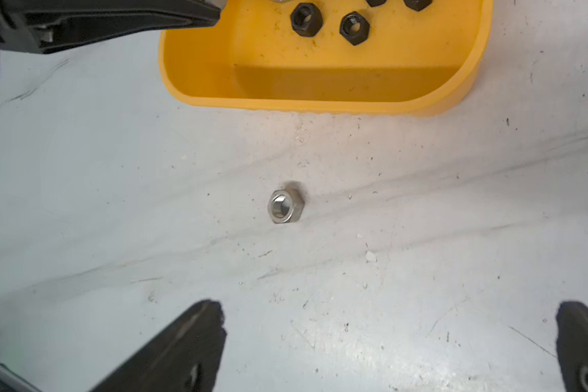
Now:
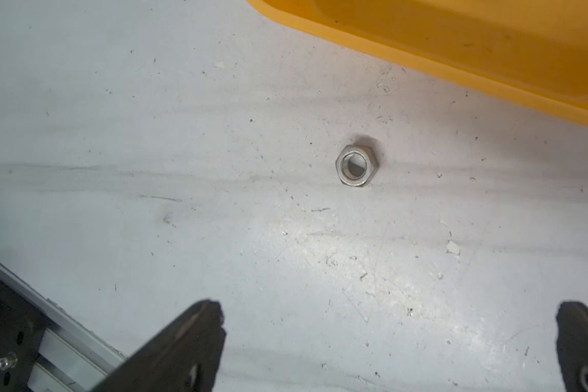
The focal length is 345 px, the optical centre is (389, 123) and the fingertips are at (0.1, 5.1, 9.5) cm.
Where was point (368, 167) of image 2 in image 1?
[291, 204]
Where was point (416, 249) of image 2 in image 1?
[342, 266]
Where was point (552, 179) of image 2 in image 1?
[434, 174]
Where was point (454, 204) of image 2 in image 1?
[365, 218]
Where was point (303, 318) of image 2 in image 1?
[262, 360]
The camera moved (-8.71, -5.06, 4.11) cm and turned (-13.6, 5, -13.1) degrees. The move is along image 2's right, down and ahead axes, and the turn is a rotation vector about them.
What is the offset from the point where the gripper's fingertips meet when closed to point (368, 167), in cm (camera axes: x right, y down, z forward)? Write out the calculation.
In image 1: (291, 204)
Lens distortion: small
Without the rotation = (291, 204) rotated by (13.6, -5, 13.1) degrees = (253, 95)
Shift in x = 253 - 368 = -115 px
Pixels from centre = 253 - 389 = -136 px
Depth = (focal length * move right - pixels from centre * move ahead) / shift = (345 * (-8.71) - (-136) * 4.11) / (-115) = (-3004.95 - (-558.96)) / (-115) = -2445.99 / (-115) = 21.3 cm
Right of the camera ~ -1.3 cm
Down from the camera ~ 2.5 cm
Offset = (right, down, depth) - fingertips = (-1.3, 2.5, 21.3) - (0.1, 5.1, 9.5) = (-1.4, -2.6, 11.8) cm
Between the fingers? no
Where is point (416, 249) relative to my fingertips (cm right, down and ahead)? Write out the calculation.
In image 1: (342, 266)
Lens distortion: small
Without the rotation = (342, 266) rotated by (13.6, -5, 13.1) degrees = (294, 163)
Shift in x = 294 - 416 = -122 px
Pixels from centre = 294 - 389 = -95 px
Depth = (focal length * move right - pixels from centre * move ahead) / shift = (345 * (-8.71) - (-95) * 4.11) / (-122) = (-3004.95 - (-390.45)) / (-122) = -2614.5 / (-122) = 21.4 cm
Right of the camera ~ 1.6 cm
Down from the camera ~ 7.3 cm
Offset = (right, down, depth) - fingertips = (1.6, 7.3, 21.4) - (0.1, 5.1, 9.5) = (1.5, 2.2, 11.9) cm
Between the fingers? no
